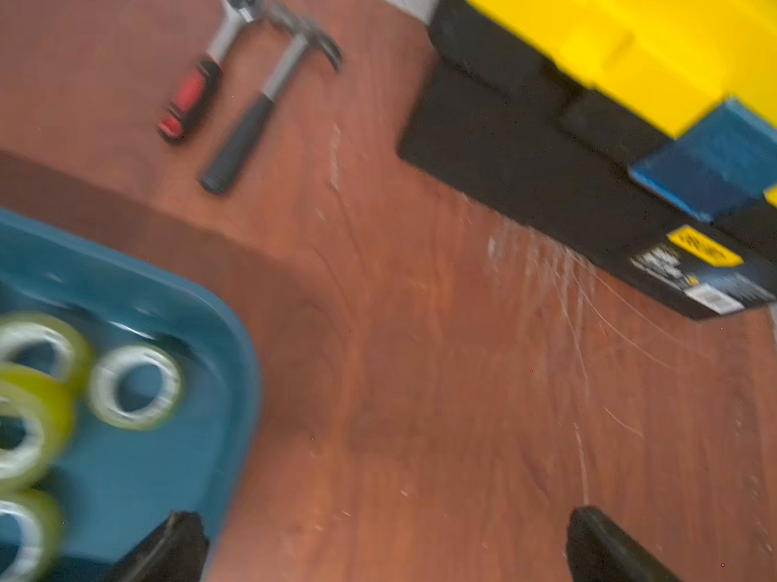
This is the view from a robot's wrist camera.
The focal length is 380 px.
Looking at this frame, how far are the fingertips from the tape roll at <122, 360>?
0.175 meters
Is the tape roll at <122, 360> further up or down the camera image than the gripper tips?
up
